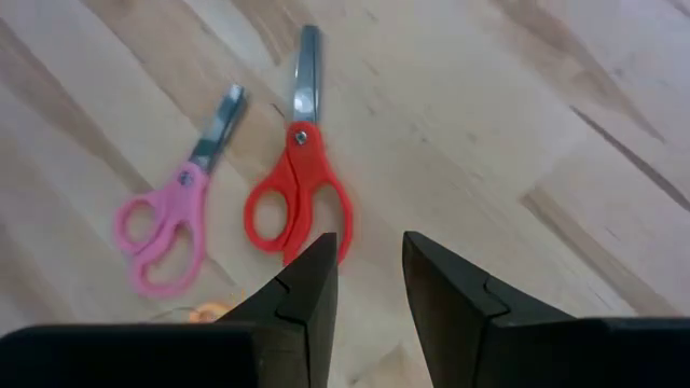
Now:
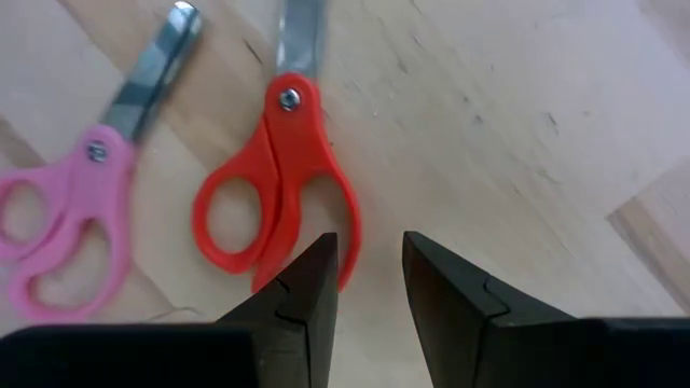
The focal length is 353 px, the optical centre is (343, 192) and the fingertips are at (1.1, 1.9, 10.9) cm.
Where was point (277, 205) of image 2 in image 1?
[297, 206]
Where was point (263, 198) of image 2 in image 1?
[288, 202]
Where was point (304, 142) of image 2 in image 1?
[312, 164]
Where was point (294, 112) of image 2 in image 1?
[304, 145]
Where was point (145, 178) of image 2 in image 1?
[214, 194]
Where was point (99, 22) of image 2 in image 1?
[186, 101]
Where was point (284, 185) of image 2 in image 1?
[300, 193]
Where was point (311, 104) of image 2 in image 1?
[314, 139]
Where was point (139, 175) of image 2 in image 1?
[210, 192]
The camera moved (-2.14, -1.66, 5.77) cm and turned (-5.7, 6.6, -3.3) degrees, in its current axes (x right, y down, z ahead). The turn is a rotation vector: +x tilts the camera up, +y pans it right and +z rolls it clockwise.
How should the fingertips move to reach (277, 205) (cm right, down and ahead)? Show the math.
In image 1: (297, 206)
Lens distortion: small
Without the rotation = (297, 206) rotated by (5.7, -6.6, 3.3) degrees = (255, 167)
Shift in y = 167 - 205 = -38 px
Pixels from centre = 167 - 192 = -25 px
Depth = (focal length * move down - pixels from centre * move ahead) / shift = (353 * (-1.66) - (-25) * 5.77) / (-38) = (-585.98 - (-144.25)) / (-38) = -441.73 / (-38) = 11.6 cm
Right of the camera = (x - centre x) * depth / focal length = (277 - 343) * 11.6 / 353 = -2.2 cm
Down from the camera = (y - centre y) * depth / focal length = (205 - 192) * 11.6 / 353 = 0.4 cm
Offset = (right, down, depth) - fingertips = (-2.2, 0.4, 11.6) - (1.1, 1.9, 10.9) = (-3.3, -1.5, 0.7) cm
Between the fingers? maybe
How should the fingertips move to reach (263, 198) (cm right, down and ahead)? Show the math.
In image 1: (288, 202)
Lens distortion: small
Without the rotation = (288, 202) rotated by (5.7, -6.6, 3.3) degrees = (246, 162)
Shift in y = 162 - 198 = -36 px
Pixels from centre = 162 - 192 = -30 px
Depth = (focal length * move down - pixels from centre * move ahead) / shift = (353 * (-1.66) - (-30) * 5.77) / (-36) = (-585.98 - (-173.1)) / (-36) = -412.88 / (-36) = 11.5 cm
Right of the camera = (x - centre x) * depth / focal length = (263 - 343) * 11.5 / 353 = -2.6 cm
Down from the camera = (y - centre y) * depth / focal length = (198 - 192) * 11.5 / 353 = 0.2 cm
Offset = (right, down, depth) - fingertips = (-2.6, 0.2, 11.5) - (1.1, 1.9, 10.9) = (-3.7, -1.7, 0.6) cm
Between the fingers? maybe
